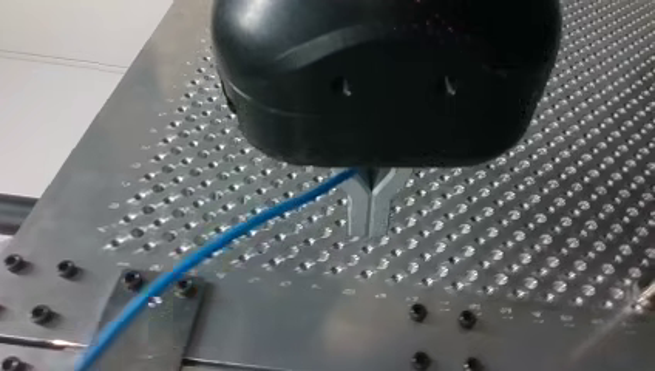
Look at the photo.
closer one? the spot at column 515, row 314 / the spot at column 243, row 190 the spot at column 515, row 314
Compared with the spot at column 82, row 118, is the spot at column 441, row 283 farther from the camera? nope
I want to know how far the spot at column 172, row 212 is from the camera. Answer in centimeters. about 32.1 centimetres
Checking: how far is the spot at column 158, row 169 from the spot at column 23, row 215? Answer in centimeters. about 10.2 centimetres
